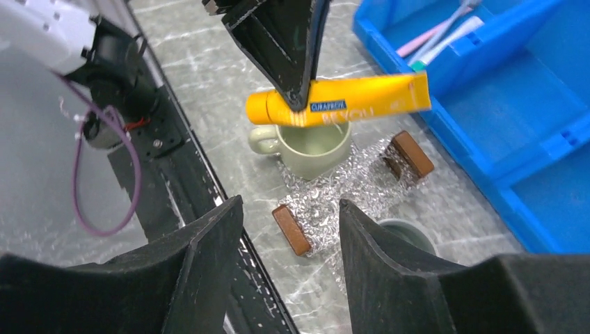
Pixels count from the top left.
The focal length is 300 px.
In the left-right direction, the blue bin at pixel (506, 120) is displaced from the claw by 0.309 meters to the right.
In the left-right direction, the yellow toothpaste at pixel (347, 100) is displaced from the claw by 0.041 meters to the right.
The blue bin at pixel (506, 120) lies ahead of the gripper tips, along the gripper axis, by 0.255 meters.
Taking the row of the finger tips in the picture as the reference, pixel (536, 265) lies below it.
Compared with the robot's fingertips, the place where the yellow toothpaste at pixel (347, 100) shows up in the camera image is higher.
